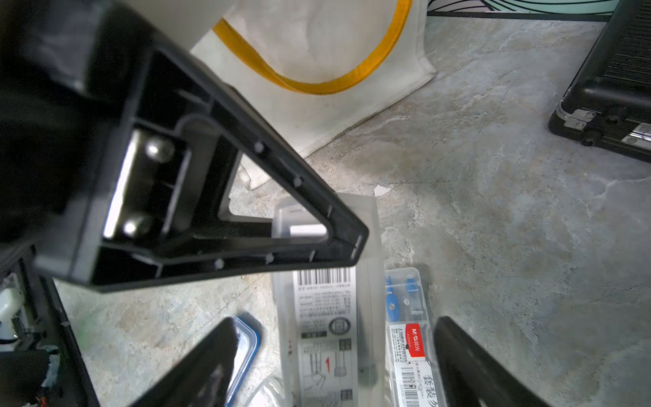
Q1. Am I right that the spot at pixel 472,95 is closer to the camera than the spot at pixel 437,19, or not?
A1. Yes.

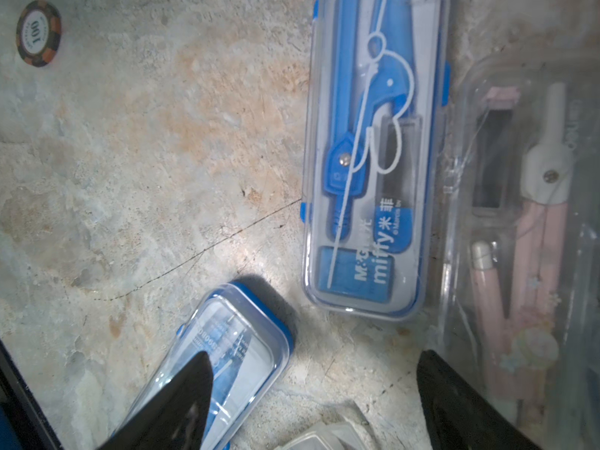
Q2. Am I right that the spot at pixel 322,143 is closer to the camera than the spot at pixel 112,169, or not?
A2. Yes.

